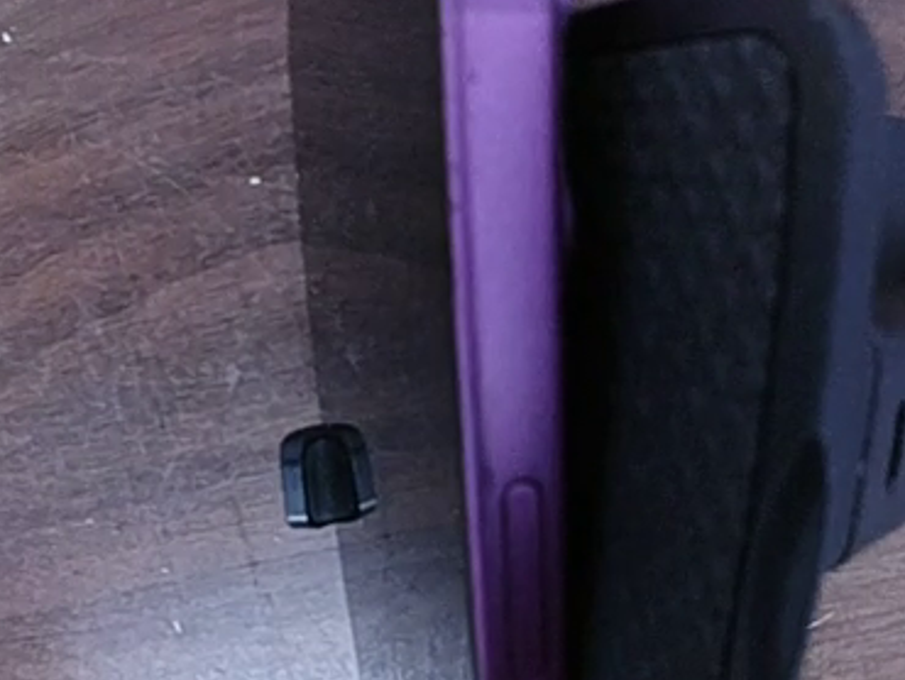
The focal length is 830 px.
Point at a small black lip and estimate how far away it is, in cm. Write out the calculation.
Position in the image: (331, 475)
Edges: (317, 424), (334, 525)
Size in the image = sqrt((334 - 317)**2 + (525 - 424)**2) = 102 px
True size ~ 1.6 cm
Depth = focal length * true size / size in the image = 830 * 1.6 / 102 = 13.0 cm
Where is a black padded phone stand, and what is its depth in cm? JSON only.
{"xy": [705, 417], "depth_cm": 4.7}
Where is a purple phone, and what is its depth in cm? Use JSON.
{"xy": [502, 441], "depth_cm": 5.4}
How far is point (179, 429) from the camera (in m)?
0.145
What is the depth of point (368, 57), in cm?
6.4
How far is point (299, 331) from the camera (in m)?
0.140
